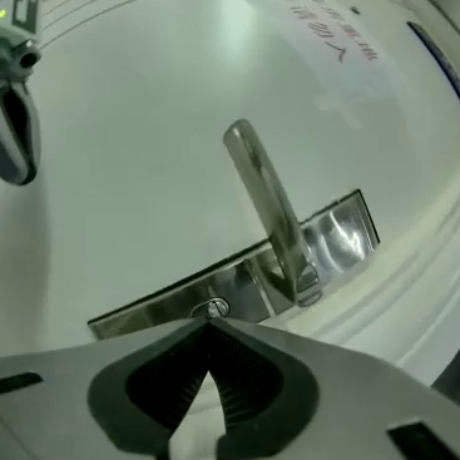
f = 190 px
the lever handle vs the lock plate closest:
the lever handle
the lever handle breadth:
2.2 cm
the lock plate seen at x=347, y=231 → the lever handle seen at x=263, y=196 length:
12.7 cm
